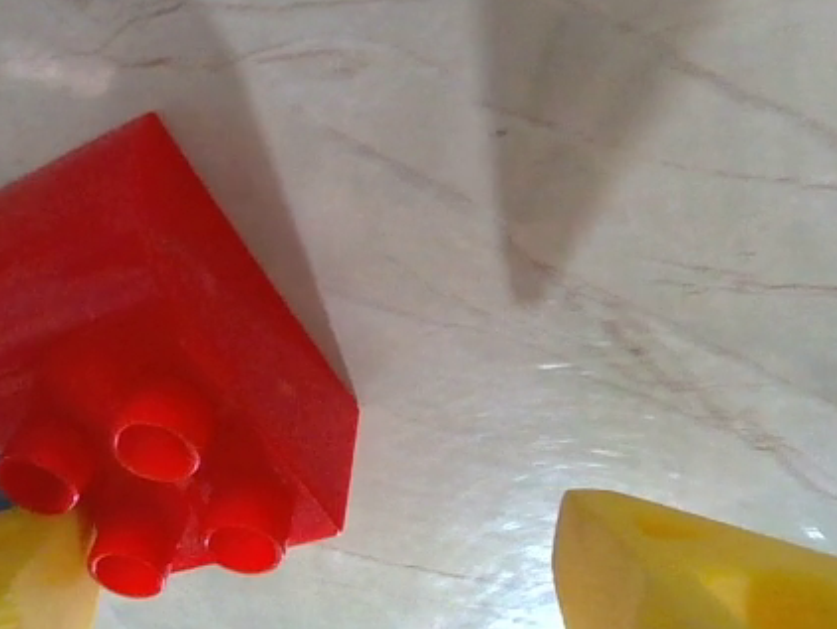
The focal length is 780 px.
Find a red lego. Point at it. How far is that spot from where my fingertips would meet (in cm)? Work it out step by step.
Where the fingertips would meet: pixel (324, 532), depth ≈ 9.3 cm
Red lego: pixel (116, 346), depth ≈ 7.5 cm
Ahead = object depth − fingertip depth = 7.5 − 9.3 = -1.8 cm
Right of the fingertips ≈ -2.0 cm
Down from the fingertips ≈ -2.5 cm
Total distance = √(ahead² + right² + down²) = √((-1.8)² + (-2.0)² + (-2.5)²) = 3.7 cm
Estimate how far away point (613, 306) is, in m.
0.087
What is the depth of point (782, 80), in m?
0.070
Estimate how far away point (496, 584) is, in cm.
11.8
